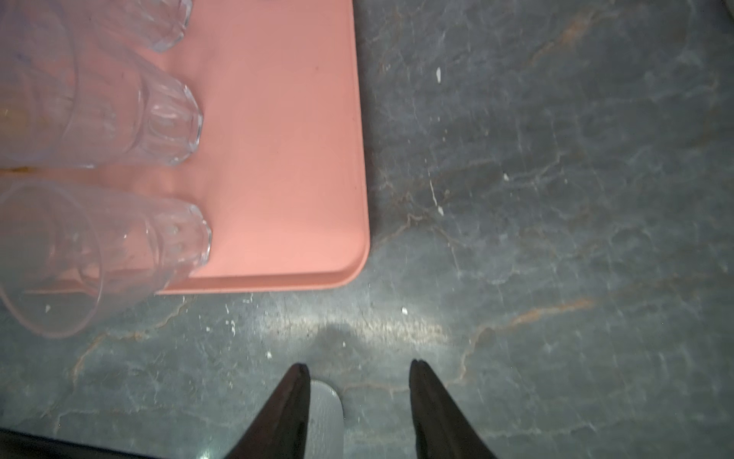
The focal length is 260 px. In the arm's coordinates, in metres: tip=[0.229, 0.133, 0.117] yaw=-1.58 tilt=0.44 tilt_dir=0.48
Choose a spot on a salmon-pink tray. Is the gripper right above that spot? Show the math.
Salmon-pink tray: at (263, 58)
Spot straight below the gripper: (386, 284)
Gap right in the image ≈ -0.096 m
Gap up in the image ≈ 0.165 m
Image right, in the arm's axes = (cos(yaw), sin(yaw)) = (cos(-1.58), sin(-1.58)) = (-0.009, -1.000)
Image up, in the arm's axes = (-sin(yaw), cos(yaw)) = (1.000, -0.009)
Move = gap right × image right + gap up × image up = -0.096 × (-0.009, -1.000) + 0.165 × (1.000, -0.009) = (0.166, 0.095) m
New position = tip + move = (0.229, 0.133) + (0.166, 0.095) = (0.395, 0.228) m
Length of the move = √(0.166² + 0.095²) = 0.191 m
Lined up (within 0.02 m)? 0.191 ≥ 0.02, so no
